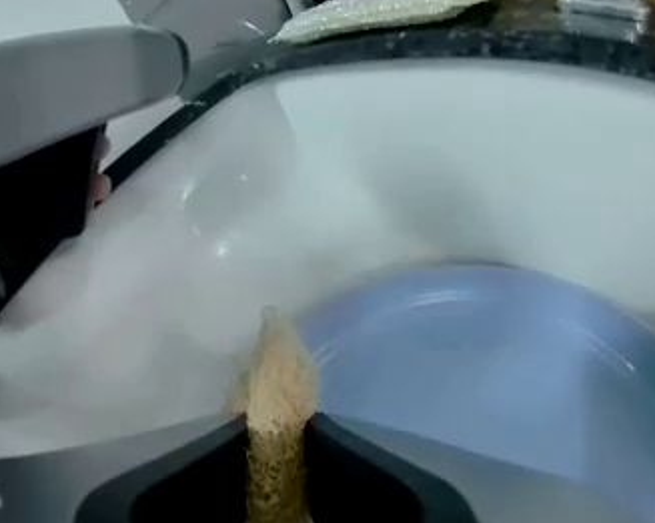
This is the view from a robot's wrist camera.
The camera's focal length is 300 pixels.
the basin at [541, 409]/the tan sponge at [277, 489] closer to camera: the tan sponge
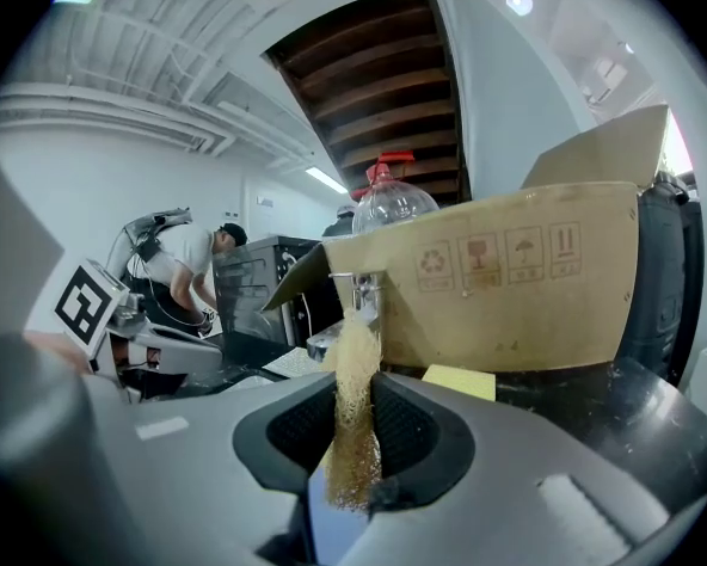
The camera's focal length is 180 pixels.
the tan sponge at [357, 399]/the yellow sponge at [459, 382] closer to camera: the tan sponge
